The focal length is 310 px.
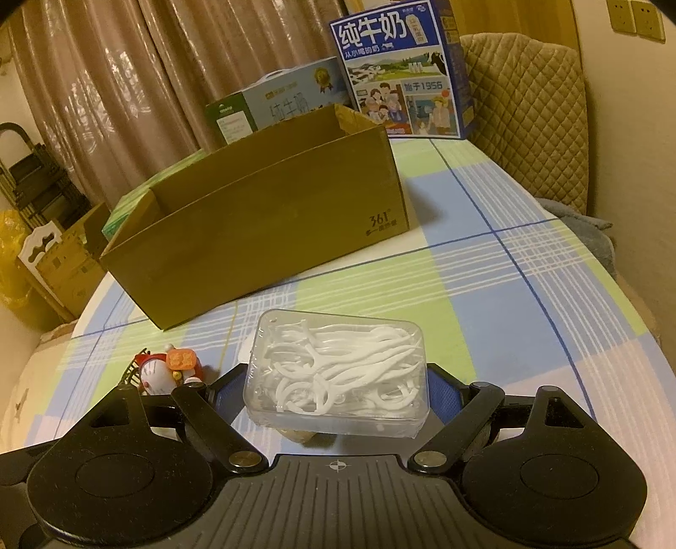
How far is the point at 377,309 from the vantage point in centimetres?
28.7

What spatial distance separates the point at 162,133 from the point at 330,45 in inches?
37.76

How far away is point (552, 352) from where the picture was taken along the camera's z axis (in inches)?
7.68

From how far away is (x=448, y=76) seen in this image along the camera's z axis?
16.87 inches

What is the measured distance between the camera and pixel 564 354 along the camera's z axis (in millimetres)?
190

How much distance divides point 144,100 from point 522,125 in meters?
1.658

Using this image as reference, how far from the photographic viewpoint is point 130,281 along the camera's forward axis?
0.307m

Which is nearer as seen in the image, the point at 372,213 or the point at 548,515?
the point at 548,515

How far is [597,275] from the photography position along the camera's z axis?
22.3 cm

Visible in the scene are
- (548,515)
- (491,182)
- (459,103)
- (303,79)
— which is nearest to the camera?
(548,515)

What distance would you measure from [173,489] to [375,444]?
153 millimetres

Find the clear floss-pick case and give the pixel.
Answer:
(338,372)

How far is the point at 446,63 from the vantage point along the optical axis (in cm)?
41.0

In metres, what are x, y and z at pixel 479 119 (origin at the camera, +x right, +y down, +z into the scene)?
(0.305, -0.372, 0.556)

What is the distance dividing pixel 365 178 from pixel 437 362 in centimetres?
18.9

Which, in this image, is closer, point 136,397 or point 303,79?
point 136,397

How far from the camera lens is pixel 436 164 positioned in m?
0.463

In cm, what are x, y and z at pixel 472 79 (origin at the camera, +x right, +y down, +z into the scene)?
(28.7, -45.4, 51.6)
